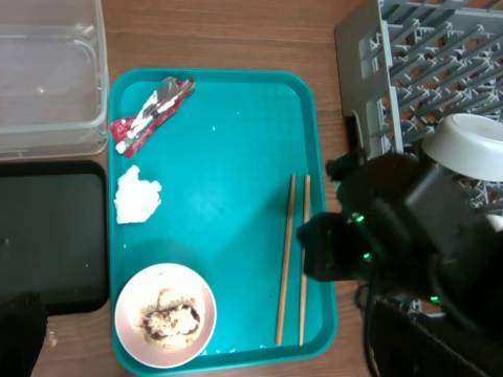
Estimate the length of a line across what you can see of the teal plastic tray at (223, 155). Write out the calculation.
Actual span ≈ 27.3 cm
Edges: (109, 224), (301, 213)
Span in the image = √((301 - 109)² + (224 - 213)²) = 192 px
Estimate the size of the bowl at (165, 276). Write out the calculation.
Actual span ≈ 12.1 cm
Edges: (128, 352), (202, 278)
Span in the image = √((202 - 128)² + (352 - 278)²) = 105 px
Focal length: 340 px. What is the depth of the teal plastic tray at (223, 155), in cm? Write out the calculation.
Distance from the camera = focal length · actual span / span in the image = 340 · 27.3 / 192 = 48.3 cm
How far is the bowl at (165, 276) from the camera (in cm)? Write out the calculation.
Distance from the camera = focal length · actual span / span in the image = 340 · 12.1 / 105 = 39.2 cm
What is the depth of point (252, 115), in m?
0.513
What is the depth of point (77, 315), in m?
0.433
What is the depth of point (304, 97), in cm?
52.4
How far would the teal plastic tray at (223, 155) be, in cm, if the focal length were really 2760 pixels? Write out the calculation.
Distance from the camera = focal length · actual span / span in the image = 2760 · 27.3 / 192 = 392.4 cm
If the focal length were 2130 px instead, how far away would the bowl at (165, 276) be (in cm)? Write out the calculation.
Distance from the camera = focal length · actual span / span in the image = 2130 · 12.1 / 105 = 245.5 cm
